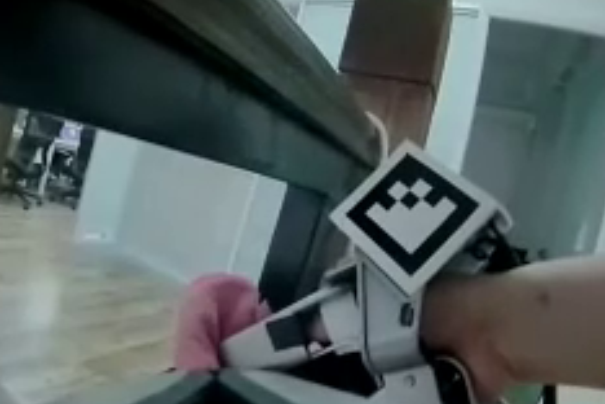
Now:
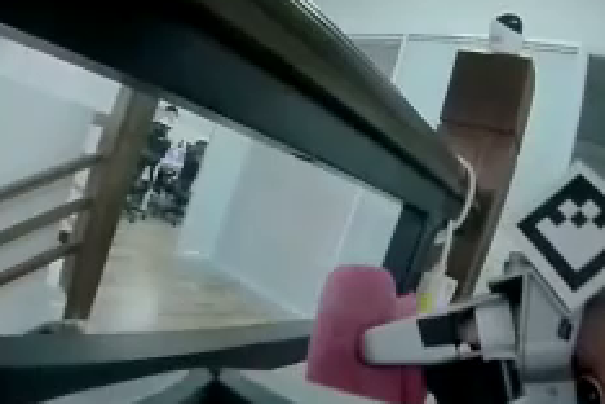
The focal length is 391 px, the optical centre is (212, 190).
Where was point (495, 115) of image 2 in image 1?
[406, 64]
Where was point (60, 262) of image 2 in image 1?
out of view
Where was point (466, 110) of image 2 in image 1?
[374, 60]
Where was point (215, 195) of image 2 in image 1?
[114, 173]
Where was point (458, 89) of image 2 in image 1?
[360, 40]
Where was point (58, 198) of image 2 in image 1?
out of view
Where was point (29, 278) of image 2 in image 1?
out of view
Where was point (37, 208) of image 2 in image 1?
out of view
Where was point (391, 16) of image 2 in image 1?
out of view
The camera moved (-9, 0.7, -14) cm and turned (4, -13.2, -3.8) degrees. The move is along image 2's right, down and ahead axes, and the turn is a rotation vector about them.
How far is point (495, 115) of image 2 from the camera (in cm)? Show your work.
In image 1: (406, 64)
Lens distortion: too large to triangulate
Depth ≈ 54.5 cm
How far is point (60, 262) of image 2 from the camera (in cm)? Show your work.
In image 1: out of view, so can't triangulate
Depth ≈ 157.0 cm
